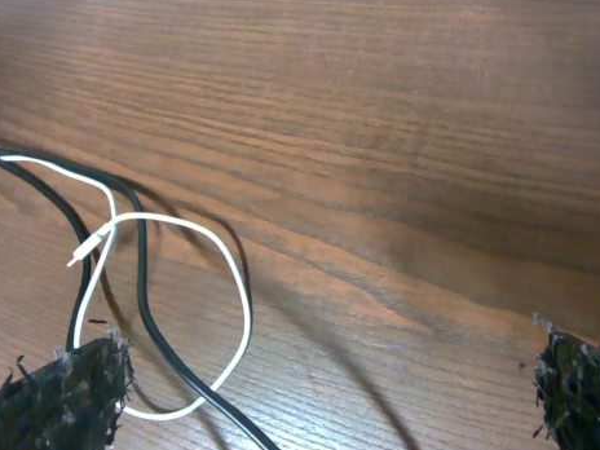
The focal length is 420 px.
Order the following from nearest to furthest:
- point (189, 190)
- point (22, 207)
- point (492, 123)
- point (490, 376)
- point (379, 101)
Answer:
point (490, 376) < point (492, 123) < point (379, 101) < point (189, 190) < point (22, 207)

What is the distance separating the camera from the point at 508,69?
225 millimetres

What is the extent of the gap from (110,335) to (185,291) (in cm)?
5.4

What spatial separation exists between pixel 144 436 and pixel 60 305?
0.101 m

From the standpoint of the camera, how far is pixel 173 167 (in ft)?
0.898

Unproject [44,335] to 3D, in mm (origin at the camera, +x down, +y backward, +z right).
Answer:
(70, -270, -160)

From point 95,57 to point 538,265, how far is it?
33.2 cm

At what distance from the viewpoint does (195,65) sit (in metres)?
0.291

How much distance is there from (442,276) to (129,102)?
0.786 ft

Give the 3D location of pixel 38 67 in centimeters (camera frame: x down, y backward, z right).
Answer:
(-12.4, -33.8, -20.5)

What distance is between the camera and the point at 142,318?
0.250m

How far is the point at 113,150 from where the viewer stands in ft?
0.961

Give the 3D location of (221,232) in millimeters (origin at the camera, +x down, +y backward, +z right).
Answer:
(4, -251, -46)

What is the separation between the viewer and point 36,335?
272 mm

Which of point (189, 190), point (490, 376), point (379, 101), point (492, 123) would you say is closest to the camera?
point (490, 376)

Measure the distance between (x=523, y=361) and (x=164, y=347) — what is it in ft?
0.615

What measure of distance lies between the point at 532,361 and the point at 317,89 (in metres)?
0.189

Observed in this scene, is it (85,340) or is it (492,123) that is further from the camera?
(85,340)

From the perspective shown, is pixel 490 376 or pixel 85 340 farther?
pixel 85 340

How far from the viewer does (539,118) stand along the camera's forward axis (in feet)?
0.701

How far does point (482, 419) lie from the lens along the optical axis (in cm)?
18.7

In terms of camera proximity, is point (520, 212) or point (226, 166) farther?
point (226, 166)

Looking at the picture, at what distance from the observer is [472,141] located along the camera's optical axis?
0.221 metres
